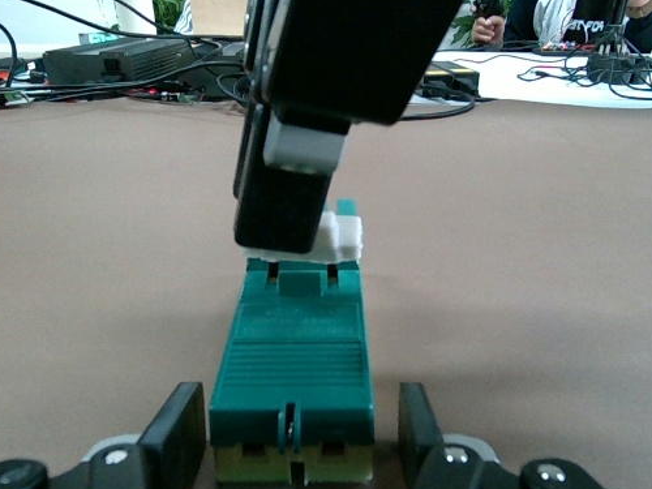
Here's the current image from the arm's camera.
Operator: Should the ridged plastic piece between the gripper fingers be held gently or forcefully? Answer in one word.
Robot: Gently
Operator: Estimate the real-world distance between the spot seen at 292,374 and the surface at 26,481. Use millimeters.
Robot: around 65 mm
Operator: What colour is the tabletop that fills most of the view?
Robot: Brownish tan
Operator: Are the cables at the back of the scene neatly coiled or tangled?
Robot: Tangled and loose
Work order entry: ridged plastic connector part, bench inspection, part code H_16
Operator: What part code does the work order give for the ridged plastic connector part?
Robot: The work order gives the part code as H_16.
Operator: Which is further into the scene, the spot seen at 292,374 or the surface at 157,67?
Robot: the surface at 157,67
